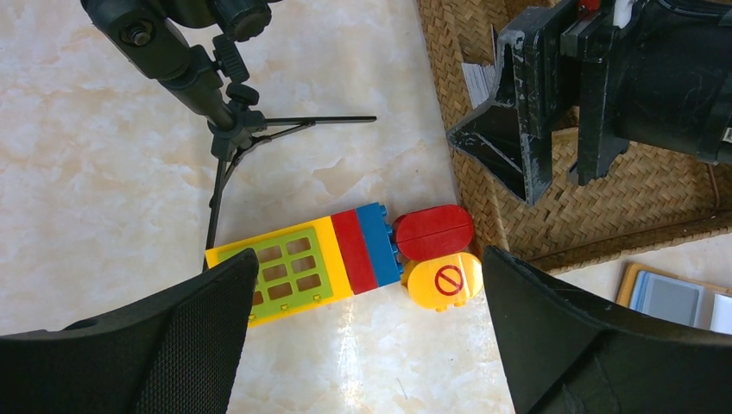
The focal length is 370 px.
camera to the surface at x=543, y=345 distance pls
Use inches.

3.8in.

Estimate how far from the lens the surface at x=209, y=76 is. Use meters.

0.161m.

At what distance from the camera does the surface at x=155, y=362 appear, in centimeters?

7.8cm.

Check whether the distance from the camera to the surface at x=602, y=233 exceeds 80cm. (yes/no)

No.

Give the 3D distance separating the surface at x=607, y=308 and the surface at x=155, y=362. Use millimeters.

101mm.

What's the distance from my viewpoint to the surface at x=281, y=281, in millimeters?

276mm.

